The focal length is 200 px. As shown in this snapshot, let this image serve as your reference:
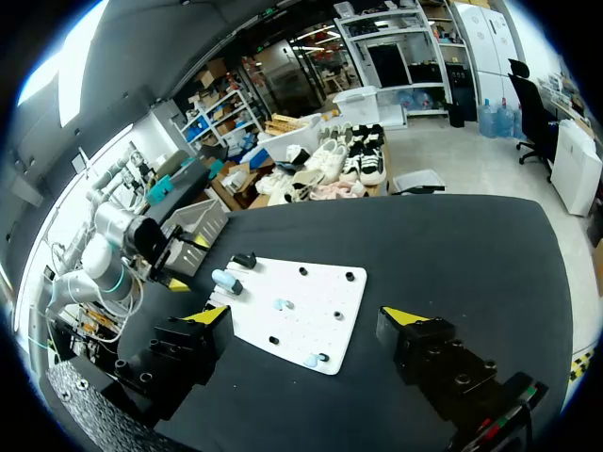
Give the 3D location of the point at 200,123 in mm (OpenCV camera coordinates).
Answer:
(-2375, -2539, 3491)

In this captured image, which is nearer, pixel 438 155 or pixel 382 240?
pixel 382 240

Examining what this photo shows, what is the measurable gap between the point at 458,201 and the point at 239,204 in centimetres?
180.7

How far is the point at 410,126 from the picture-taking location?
7.091ft

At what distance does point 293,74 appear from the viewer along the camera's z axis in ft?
10.192

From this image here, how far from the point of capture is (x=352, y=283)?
275 mm

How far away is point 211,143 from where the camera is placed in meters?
3.811

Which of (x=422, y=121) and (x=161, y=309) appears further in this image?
(x=422, y=121)

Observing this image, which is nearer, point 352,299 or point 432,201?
point 352,299

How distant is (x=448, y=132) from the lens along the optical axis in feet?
5.767

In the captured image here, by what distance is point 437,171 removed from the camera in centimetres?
142.3

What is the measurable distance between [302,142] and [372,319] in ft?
3.631

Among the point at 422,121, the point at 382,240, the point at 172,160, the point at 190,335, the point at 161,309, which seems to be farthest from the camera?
the point at 172,160

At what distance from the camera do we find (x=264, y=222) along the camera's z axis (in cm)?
49.0

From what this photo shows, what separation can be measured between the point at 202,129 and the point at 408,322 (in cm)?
496.3

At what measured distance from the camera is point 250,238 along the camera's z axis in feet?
1.543

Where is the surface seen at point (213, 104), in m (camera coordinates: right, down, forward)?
(-1.799, -2.583, 2.935)

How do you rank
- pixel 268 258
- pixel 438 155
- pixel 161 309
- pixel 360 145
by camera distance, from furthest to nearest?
1. pixel 438 155
2. pixel 360 145
3. pixel 161 309
4. pixel 268 258

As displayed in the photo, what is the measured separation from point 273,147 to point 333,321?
1.204 m

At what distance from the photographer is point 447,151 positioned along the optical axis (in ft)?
5.081

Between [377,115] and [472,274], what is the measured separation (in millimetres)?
1290

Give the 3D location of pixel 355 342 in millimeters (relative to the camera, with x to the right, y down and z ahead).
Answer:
(64, 136, 224)

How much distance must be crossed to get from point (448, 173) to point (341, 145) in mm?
1105
